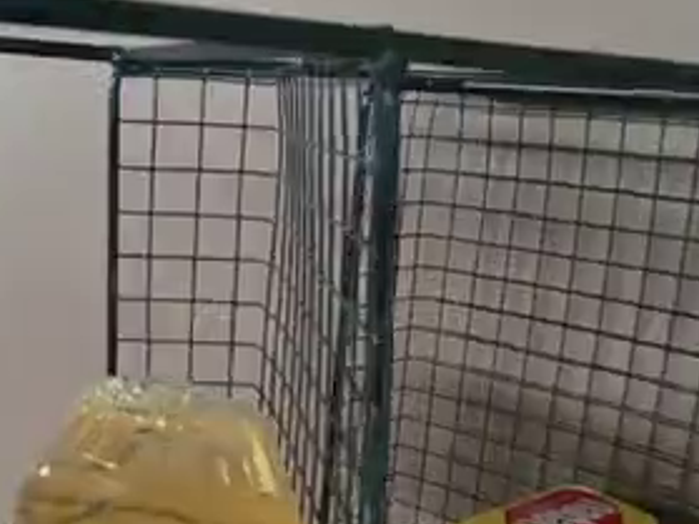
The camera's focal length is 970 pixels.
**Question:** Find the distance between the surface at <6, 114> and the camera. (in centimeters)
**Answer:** 58.7 centimetres

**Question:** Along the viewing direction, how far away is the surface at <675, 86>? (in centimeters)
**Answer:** 17.9 centimetres

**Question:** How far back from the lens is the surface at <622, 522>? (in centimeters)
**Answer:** 33.6 centimetres

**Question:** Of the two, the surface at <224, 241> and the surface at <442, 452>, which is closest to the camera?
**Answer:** the surface at <442, 452>

